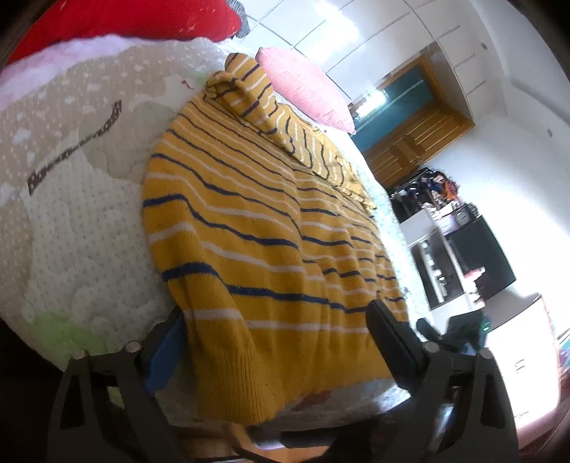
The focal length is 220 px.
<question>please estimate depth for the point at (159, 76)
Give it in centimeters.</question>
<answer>19.6</answer>
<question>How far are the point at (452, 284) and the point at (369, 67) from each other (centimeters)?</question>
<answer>220.7</answer>
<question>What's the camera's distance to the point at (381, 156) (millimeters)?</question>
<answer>2945</answer>
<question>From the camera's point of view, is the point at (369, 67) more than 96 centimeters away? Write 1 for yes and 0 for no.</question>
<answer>1</answer>
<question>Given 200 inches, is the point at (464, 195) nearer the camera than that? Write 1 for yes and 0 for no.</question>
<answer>1</answer>
